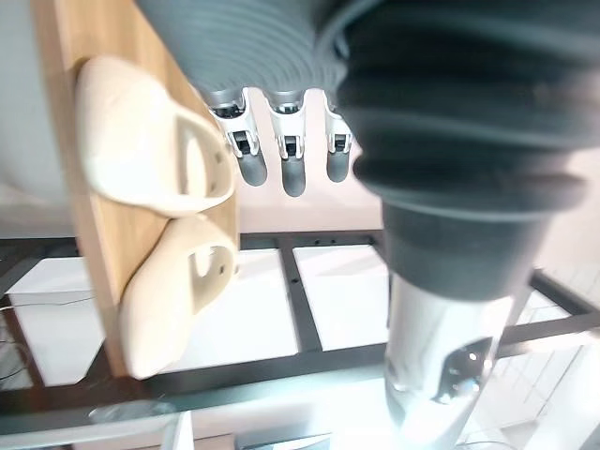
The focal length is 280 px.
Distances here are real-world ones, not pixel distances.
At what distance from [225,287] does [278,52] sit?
0.912 feet

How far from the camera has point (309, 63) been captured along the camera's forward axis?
2.59 inches

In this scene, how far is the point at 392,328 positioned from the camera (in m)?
0.084

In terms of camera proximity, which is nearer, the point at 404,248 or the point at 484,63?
the point at 484,63

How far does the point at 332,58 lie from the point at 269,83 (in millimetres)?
21

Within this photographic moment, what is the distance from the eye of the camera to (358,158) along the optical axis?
65 millimetres

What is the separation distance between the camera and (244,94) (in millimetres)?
85

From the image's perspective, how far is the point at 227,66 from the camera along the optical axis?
6.9cm

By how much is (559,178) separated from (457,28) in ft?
0.108

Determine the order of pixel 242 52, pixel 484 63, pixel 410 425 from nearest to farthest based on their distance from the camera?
pixel 484 63 → pixel 242 52 → pixel 410 425

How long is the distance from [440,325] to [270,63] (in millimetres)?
76

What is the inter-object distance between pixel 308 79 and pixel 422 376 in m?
0.086

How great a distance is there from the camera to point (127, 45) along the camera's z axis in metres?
0.174

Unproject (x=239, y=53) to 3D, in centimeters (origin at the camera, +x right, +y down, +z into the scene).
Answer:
(-1.6, -4.1, 6.5)

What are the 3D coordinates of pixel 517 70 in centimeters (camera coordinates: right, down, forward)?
(3.2, -2.5, 4.3)

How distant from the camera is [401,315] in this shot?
7.6cm

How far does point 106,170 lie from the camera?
13.6 cm

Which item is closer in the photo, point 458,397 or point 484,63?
point 484,63

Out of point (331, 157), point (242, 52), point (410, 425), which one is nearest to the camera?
point (242, 52)

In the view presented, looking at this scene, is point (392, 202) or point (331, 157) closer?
point (392, 202)

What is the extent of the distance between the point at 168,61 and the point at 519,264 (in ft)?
1.044

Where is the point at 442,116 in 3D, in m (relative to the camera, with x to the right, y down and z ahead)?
(0.023, -0.020, 0.049)

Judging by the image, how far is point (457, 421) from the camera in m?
0.091
